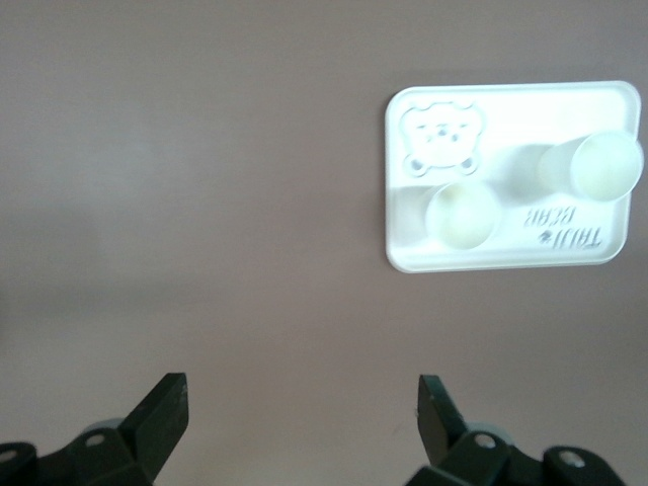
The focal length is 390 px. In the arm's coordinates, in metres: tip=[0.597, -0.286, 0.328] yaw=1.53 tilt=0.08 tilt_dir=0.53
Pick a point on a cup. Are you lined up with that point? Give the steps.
Cup: pixel (597, 166)
Spot straight below the gripper: (307, 255)
Gap right in the image ~ 0.306 m
Gap up in the image ~ 0.104 m
Image right, in the arm's axes = (cos(yaw), sin(yaw)) = (cos(1.53), sin(1.53)) = (0.041, 0.999)
Image up, in the arm's axes = (-sin(yaw), cos(yaw)) = (-0.999, 0.041)
Move = gap right * image right + gap up * image up = 0.306 * (0.041, 0.999) + 0.104 * (-0.999, 0.041) = (-0.091, 0.310) m
New position = tip + move = (0.597, -0.286) + (-0.091, 0.310) = (0.506, 0.024) m
Length of the move = sqrt((-0.091)**2 + 0.310**2) = 0.323 m
Lined up (within 0.02 m)? 0.323 >= 0.02, so no
